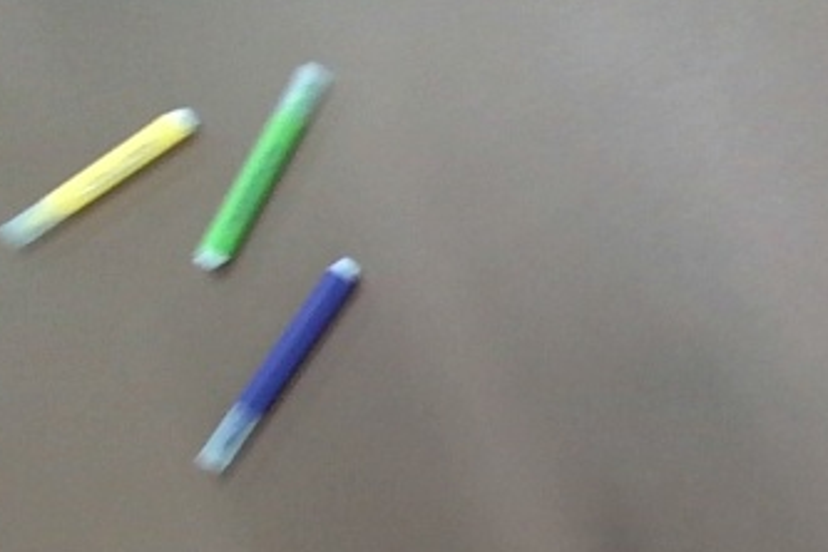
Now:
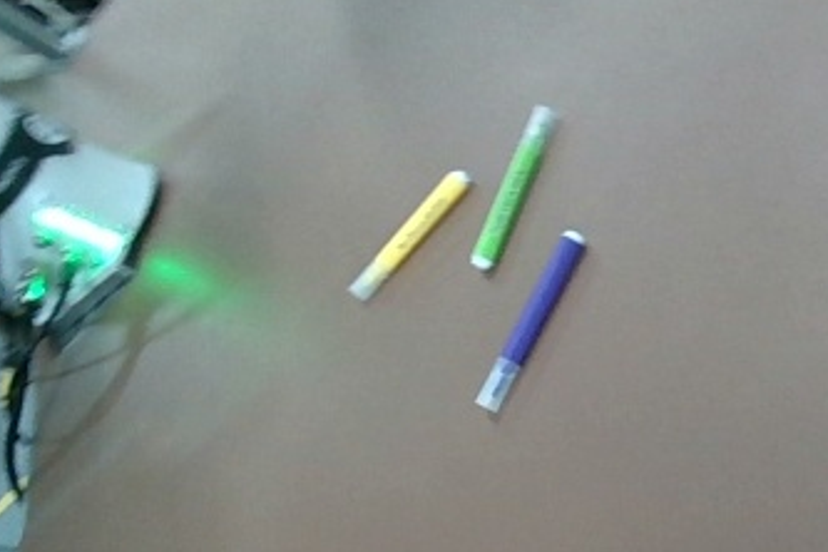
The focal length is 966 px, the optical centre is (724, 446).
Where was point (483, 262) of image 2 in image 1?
[215, 258]
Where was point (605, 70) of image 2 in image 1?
[399, 37]
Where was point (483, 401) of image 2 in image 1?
[209, 455]
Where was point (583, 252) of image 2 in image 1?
[357, 287]
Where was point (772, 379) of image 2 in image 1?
[586, 528]
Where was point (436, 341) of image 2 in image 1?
[137, 343]
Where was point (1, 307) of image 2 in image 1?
out of view
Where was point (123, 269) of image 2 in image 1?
out of view
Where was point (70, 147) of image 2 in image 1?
out of view
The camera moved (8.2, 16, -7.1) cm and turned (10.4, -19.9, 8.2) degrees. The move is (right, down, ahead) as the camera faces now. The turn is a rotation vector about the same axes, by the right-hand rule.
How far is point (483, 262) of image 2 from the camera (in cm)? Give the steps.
Match in image 1: (215, 258)
Lens distortion: small
Corrected for the turn = (215, 258) rotated by (-10.4, 19.9, -8.2) degrees = (587, 490)
Shift in y = 490 - 262 = 228 px
Pixels from centre = 490 - 446 = 44 px
Depth = (focal length * move down - pixels from centre * move ahead) / shift = (966 * 16 - 44 * (-7.1)) / 228 = (15456 - (-312.4)) / 228 = 15768.4 / 228 = 69.2 cm
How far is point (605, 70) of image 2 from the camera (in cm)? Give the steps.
Match in image 1: (399, 37)
Lens distortion: small
Corrected for the turn = (399, 37) rotated by (-10.4, 19.9, -8.2) degrees = (717, 270)
Shift in y = 270 - 70 = 200 px
Pixels from centre = 270 - 446 = -176 px
Depth = (focal length * move down - pixels from centre * move ahead) / shift = (966 * 16 - (-176) * (-7.1)) / 200 = (15456 - 1249.6) / 200 = 14206.4 / 200 = 71.0 cm
